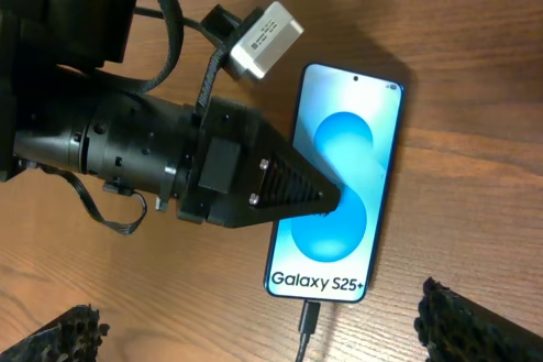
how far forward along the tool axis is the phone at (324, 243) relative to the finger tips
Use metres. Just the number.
0.139
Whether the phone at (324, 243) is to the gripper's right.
Yes.
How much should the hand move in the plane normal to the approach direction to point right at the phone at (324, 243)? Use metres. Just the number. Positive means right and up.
0.055, -0.061
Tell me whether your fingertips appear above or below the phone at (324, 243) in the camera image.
Below.
